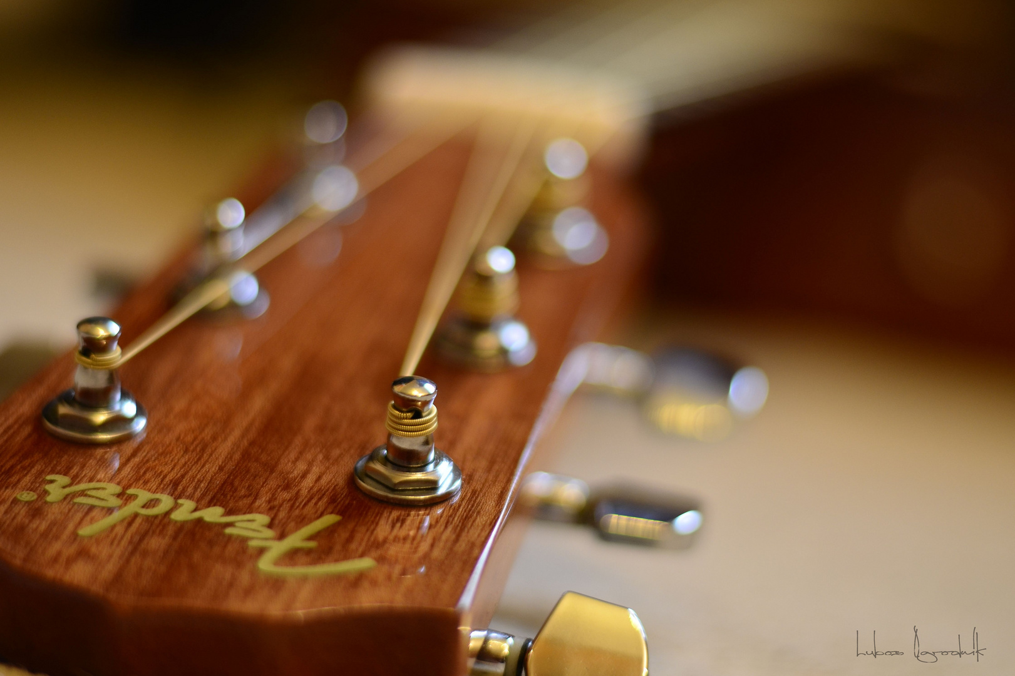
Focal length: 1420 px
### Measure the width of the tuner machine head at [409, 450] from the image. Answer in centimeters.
Maybe 1.3 centimeters.

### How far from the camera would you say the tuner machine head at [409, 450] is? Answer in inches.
That's 7.6 inches.

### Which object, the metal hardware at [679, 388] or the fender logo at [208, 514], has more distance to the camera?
That's the metal hardware.

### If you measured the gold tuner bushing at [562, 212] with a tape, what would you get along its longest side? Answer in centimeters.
It comes to about 2.5 centimeters.

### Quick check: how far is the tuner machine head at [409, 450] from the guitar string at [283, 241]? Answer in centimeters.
That's roughly 7.8 centimeters.

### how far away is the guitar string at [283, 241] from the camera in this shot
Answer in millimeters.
That's 258 millimeters.

